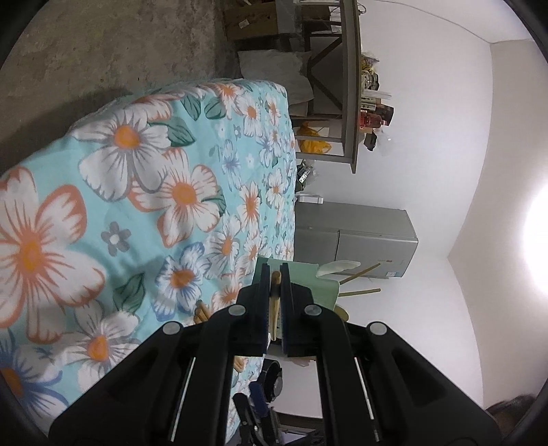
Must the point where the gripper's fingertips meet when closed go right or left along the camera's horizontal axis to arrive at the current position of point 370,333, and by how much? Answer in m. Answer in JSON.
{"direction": "right", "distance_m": 0.035}

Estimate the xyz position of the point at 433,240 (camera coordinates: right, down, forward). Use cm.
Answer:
(232.3, 32.6, 244.1)

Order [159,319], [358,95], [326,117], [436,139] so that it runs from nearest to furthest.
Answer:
1. [159,319]
2. [358,95]
3. [326,117]
4. [436,139]

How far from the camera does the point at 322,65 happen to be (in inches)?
57.88

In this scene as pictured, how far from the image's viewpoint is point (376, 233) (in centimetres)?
198.7

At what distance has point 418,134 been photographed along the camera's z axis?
1.81 m

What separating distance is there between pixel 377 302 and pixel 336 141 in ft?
5.88

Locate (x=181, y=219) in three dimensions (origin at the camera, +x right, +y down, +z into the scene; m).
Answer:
(-0.061, 0.000, 0.128)

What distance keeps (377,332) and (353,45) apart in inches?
41.67

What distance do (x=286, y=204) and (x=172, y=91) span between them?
341 millimetres

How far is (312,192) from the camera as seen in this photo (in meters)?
2.51

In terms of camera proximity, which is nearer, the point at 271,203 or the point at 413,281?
the point at 271,203

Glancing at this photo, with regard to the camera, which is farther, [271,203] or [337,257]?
[337,257]

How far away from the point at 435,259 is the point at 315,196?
84.84 inches

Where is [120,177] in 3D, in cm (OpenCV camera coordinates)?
(-8.3, -2.2, 8.9)

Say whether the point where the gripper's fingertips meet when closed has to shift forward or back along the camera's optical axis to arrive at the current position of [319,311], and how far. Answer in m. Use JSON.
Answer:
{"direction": "back", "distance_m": 0.054}

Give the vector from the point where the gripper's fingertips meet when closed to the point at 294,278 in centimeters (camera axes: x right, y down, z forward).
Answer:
(2.8, 5.4, 17.6)

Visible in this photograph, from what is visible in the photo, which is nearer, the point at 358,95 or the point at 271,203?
the point at 271,203

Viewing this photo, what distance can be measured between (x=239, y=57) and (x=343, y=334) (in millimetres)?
1481

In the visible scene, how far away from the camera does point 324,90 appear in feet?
5.13

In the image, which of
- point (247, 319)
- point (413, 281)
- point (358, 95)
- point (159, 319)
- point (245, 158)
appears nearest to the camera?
point (247, 319)

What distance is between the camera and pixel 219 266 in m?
0.19

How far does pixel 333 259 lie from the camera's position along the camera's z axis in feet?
7.34

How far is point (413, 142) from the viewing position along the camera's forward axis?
187.6 centimetres

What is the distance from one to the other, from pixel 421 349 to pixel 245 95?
249.9 centimetres

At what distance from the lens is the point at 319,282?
294 millimetres

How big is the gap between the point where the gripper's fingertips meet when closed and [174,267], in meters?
0.07
